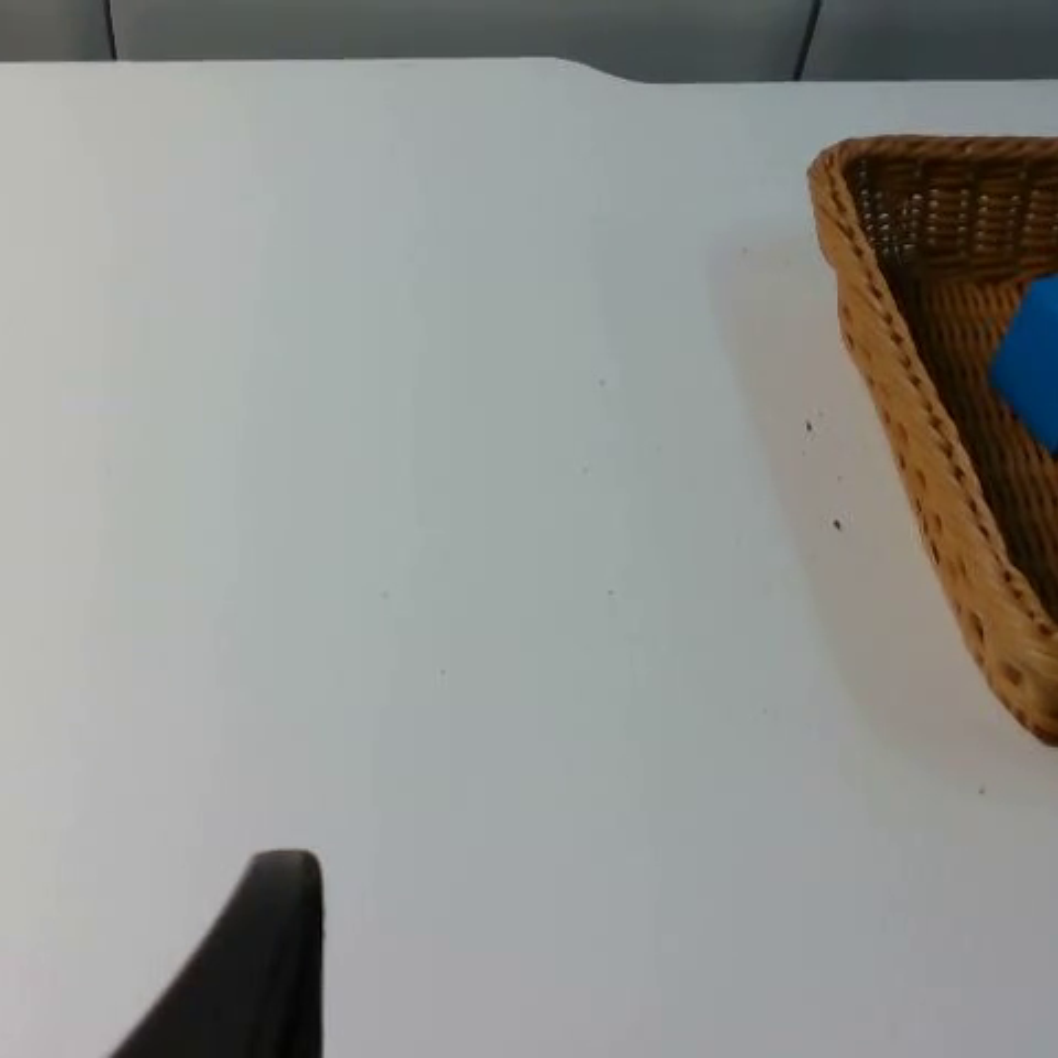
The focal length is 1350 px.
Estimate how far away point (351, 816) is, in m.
0.440
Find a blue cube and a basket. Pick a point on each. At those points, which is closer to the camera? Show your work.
Blue cube: pixel (1037, 369), depth ≈ 53.8 cm
Basket: pixel (935, 225), depth ≈ 60.5 cm
Depths: 53.8 < 60.5
Closer: blue cube
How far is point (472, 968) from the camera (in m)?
0.407
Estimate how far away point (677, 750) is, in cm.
45.8
